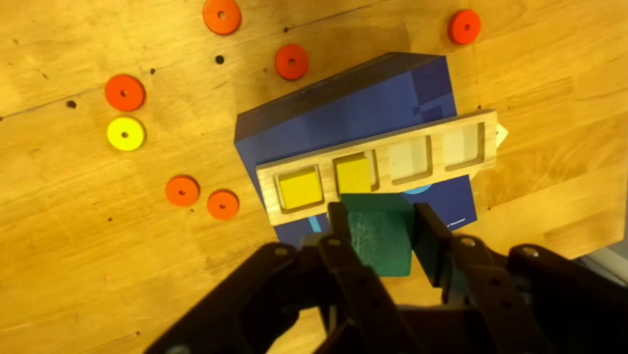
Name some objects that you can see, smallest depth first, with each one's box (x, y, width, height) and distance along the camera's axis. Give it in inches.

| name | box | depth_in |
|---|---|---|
| blue box | [235, 53, 242, 194] | 11.9 |
| yellow block | [334, 153, 37, 42] | 12.0 |
| yellow block | [278, 167, 45, 42] | 12.0 |
| wooden tray | [257, 110, 240, 115] | 12.7 |
| orange disc | [105, 75, 41, 37] | 14.8 |
| yellow disc | [107, 117, 38, 34] | 15.2 |
| orange disc | [275, 44, 34, 36] | 15.4 |
| orange disc | [448, 10, 33, 35] | 16.3 |
| orange disc | [165, 176, 35, 30] | 16.6 |
| orange disc | [207, 190, 32, 30] | 17.2 |

